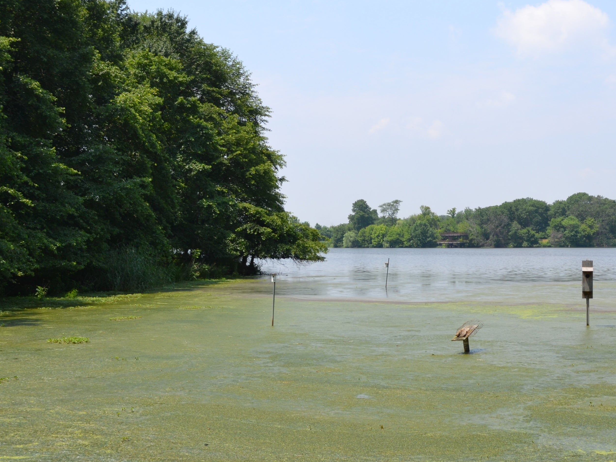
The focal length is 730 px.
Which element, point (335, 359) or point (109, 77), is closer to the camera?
point (335, 359)

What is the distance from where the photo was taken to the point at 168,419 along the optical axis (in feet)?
31.0

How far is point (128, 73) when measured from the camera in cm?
3783

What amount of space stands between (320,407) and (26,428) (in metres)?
3.72

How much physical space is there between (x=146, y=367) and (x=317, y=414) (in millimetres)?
4807

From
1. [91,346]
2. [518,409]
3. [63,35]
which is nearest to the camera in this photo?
[518,409]

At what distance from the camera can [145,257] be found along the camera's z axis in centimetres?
3475

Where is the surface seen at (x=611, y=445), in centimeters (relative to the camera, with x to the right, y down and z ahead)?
(338, 239, 776)

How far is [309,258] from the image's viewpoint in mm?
51705

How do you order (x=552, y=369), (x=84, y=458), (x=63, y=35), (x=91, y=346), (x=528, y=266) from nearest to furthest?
1. (x=84, y=458)
2. (x=552, y=369)
3. (x=91, y=346)
4. (x=63, y=35)
5. (x=528, y=266)

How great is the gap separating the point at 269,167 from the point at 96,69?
18.5 metres

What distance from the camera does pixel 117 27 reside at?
143 ft

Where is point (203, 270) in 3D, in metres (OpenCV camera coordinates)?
(-6.49, 2.49, 46.82)

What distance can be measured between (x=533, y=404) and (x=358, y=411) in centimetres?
253

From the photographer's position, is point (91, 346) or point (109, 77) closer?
point (91, 346)

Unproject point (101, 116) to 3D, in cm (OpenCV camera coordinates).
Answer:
(-862, -482, 3204)

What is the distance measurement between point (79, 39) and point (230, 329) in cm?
1774

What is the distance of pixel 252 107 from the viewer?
179ft

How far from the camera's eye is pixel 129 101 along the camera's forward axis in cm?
3256

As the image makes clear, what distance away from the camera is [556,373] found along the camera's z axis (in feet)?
41.6

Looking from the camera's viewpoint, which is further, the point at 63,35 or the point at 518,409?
the point at 63,35

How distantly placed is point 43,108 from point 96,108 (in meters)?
4.58

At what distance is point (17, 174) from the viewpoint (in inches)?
928
